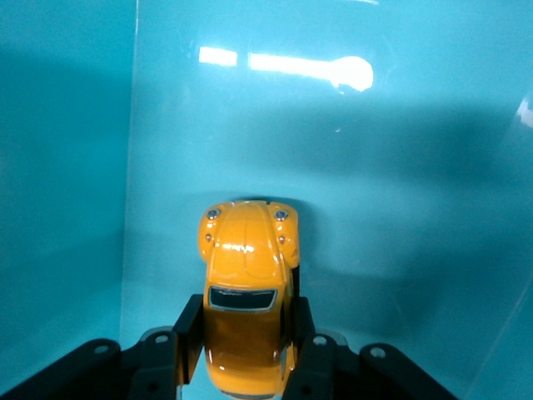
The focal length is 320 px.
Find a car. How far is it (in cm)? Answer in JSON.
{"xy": [246, 267], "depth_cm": 13.6}
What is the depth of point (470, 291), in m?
0.167
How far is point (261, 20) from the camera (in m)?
0.150
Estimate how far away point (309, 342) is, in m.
0.116
